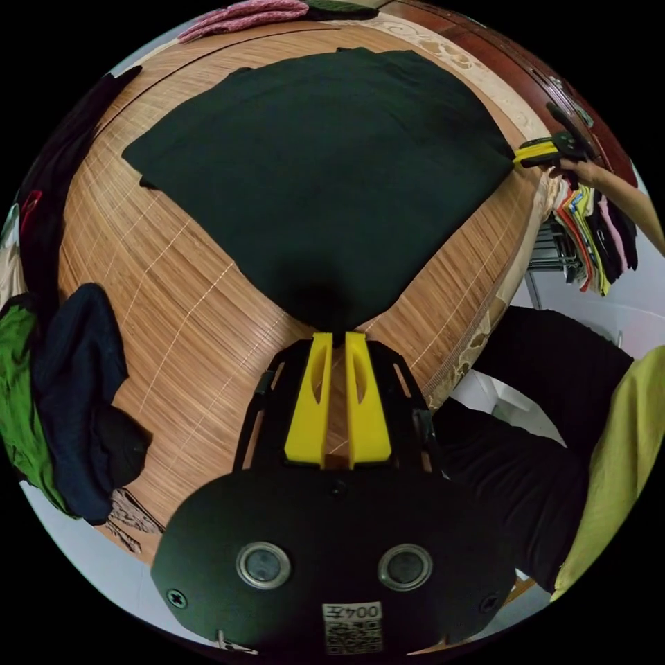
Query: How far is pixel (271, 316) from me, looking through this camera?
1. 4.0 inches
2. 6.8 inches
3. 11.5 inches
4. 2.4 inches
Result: 2
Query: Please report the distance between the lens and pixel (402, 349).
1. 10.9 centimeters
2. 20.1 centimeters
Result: 2
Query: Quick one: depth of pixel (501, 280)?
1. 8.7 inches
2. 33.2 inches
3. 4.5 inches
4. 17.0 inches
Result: 1
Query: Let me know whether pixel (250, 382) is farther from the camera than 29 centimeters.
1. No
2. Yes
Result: 1
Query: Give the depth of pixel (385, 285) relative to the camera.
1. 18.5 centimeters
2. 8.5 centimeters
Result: 1
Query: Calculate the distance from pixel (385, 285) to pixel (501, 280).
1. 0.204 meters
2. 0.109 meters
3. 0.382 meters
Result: 1
